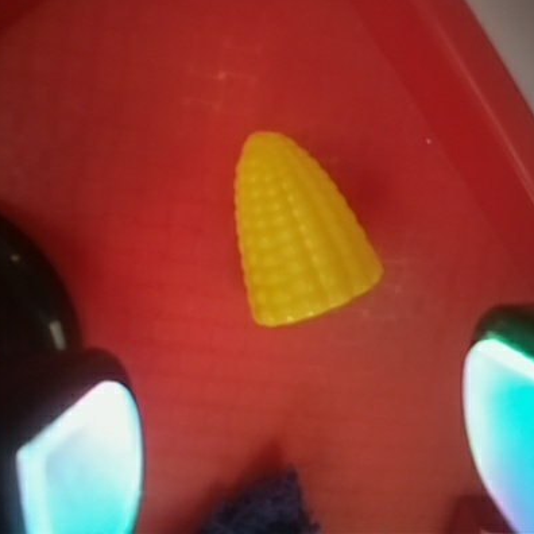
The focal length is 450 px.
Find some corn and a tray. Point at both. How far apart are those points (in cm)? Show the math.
Corn: at (308, 256), depth ~ 9.3 cm
Tray: at (97, 45), depth ~ 10.9 cm
Offset across the image ~ 7.4 cm
Depth offset = 10.9 - 9.3 = 1.6 cm
Total distance = sqrt(offset across the image**2 + depth offset**2) = sqrt(7.4**2 + 1.6**2) = 7.6 cm
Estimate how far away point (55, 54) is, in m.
0.11
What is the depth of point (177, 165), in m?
0.11
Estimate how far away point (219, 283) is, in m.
0.12
